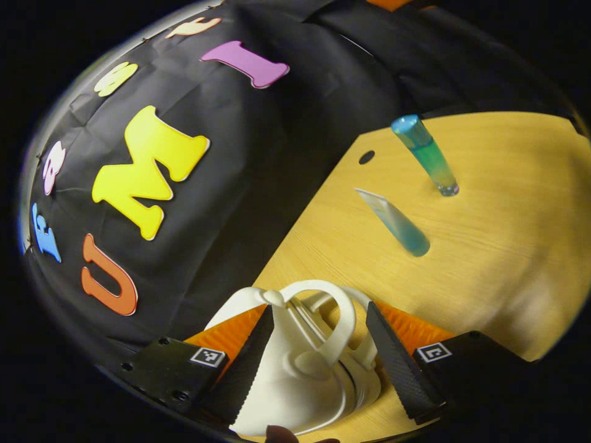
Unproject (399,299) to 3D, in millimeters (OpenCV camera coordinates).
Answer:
(117, 103, 184)

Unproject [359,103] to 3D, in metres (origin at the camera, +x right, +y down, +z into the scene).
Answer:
(0.189, -0.432, 0.488)

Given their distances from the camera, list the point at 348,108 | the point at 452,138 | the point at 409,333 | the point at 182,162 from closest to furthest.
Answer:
1. the point at 409,333
2. the point at 452,138
3. the point at 182,162
4. the point at 348,108

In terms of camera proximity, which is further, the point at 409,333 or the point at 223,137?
the point at 223,137

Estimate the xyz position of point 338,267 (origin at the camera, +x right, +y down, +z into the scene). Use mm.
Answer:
(66, 83, 294)

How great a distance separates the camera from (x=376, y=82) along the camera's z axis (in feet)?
1.418

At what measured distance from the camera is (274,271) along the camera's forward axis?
1.425ft

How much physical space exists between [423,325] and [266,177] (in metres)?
0.469

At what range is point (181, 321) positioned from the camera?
1.511 ft

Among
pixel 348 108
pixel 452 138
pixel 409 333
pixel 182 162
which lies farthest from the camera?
pixel 348 108

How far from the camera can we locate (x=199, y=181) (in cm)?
40.6

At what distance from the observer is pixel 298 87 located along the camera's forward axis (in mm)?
444

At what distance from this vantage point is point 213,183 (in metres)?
0.419

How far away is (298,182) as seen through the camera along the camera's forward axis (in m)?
0.514

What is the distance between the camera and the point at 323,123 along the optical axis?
19.65 inches

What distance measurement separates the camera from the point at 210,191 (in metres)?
0.420

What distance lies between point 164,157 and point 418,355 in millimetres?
549

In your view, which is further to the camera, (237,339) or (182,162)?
(182,162)

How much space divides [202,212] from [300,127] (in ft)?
1.179

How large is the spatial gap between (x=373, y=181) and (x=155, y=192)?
0.495 m

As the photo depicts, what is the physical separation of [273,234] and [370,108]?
53.8 centimetres

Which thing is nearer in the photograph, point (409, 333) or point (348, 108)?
point (409, 333)

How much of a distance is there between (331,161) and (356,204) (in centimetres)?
23.7
